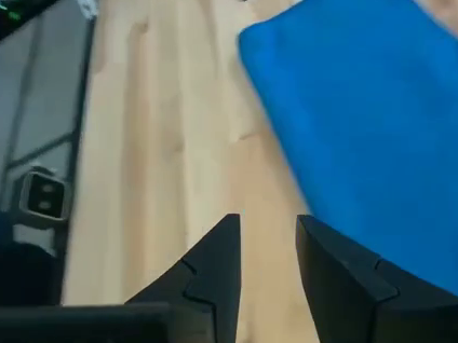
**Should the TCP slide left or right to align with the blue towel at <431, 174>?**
right

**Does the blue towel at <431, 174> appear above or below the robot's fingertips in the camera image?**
above

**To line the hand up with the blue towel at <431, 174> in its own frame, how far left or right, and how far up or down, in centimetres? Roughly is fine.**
right by 11 / down by 2

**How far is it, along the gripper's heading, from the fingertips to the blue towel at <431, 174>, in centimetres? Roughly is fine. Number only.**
11

